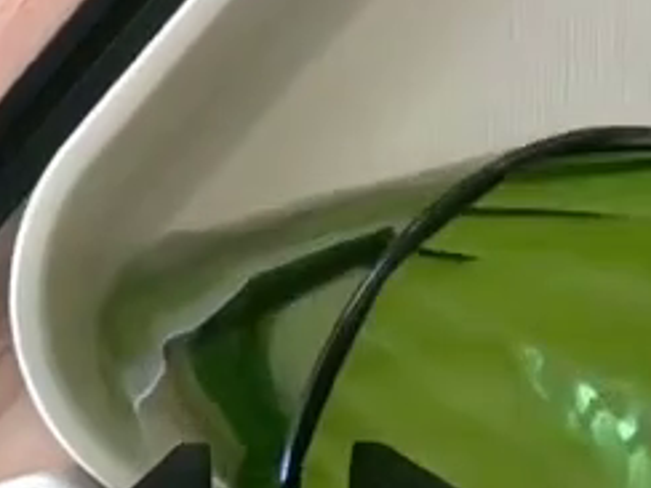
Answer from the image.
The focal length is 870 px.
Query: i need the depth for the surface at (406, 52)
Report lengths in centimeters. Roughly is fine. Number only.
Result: 26
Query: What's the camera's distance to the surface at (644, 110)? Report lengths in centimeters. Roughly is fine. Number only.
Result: 27
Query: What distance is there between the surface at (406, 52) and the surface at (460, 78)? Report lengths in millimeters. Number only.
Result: 17
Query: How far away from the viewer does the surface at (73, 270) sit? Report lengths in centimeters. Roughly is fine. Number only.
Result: 24
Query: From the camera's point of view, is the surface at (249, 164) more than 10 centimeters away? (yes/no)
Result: yes
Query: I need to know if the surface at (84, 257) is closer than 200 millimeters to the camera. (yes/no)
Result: no
